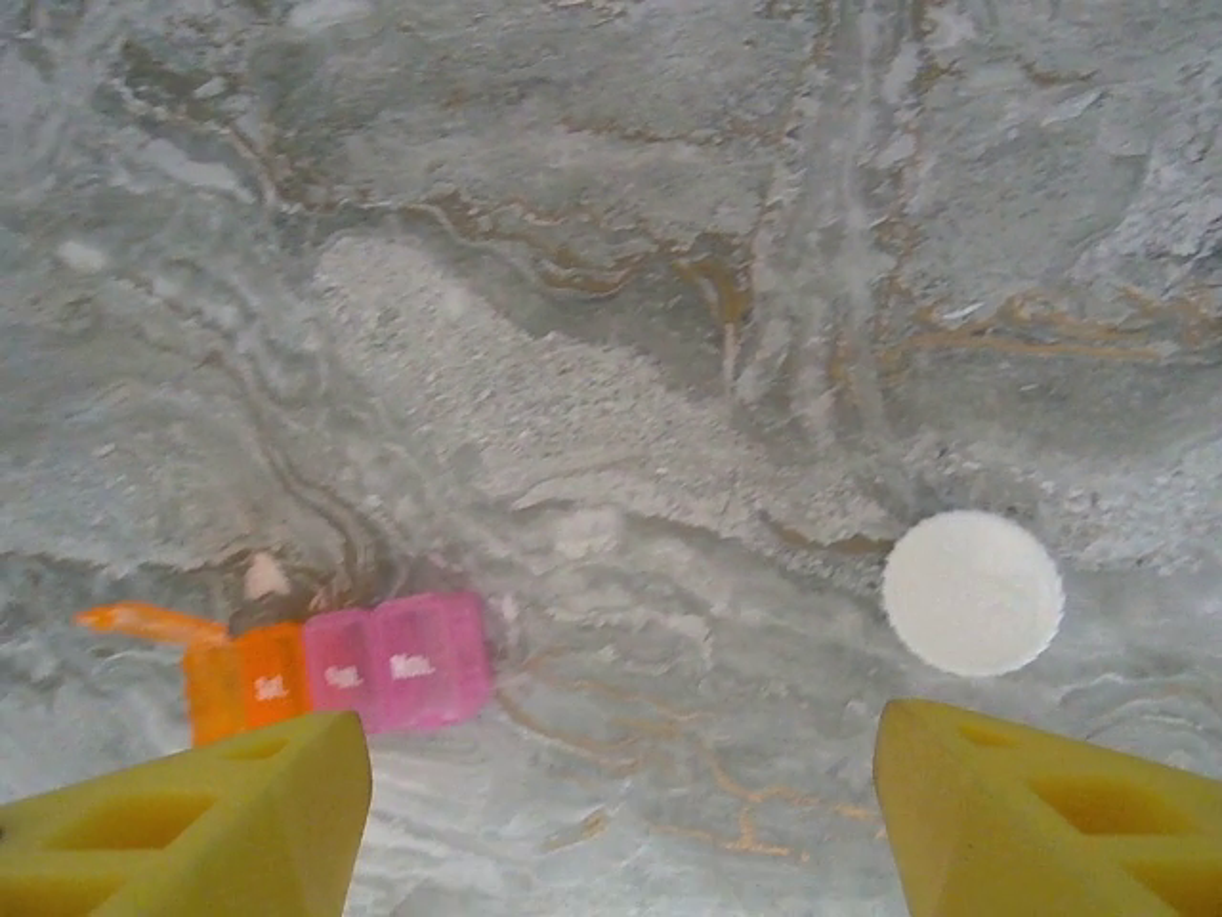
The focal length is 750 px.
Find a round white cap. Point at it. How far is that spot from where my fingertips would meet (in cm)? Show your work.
Where the fingertips would meet: at (622, 741), depth: about 9.3 cm
Round white cap: at (972, 595), depth: about 18.2 cm
Ahead = object depth - fingertip depth = 18.2 - 9.3 = 8.9 cm
Right of the fingertips: about 8.7 cm
Down from the fingertips: about -0.2 cm
Distance = sqrt(ahead^2 + right^2 + down^2) = sqrt(8.9^2 + 8.7^2 + (-0.2)^2) = 12.4 cm
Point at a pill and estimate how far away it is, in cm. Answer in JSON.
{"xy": [264, 575], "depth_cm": 28.1}
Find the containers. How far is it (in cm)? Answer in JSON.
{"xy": [346, 669], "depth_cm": 23.7}
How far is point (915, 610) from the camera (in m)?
0.189
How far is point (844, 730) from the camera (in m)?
0.204
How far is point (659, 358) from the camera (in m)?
0.230
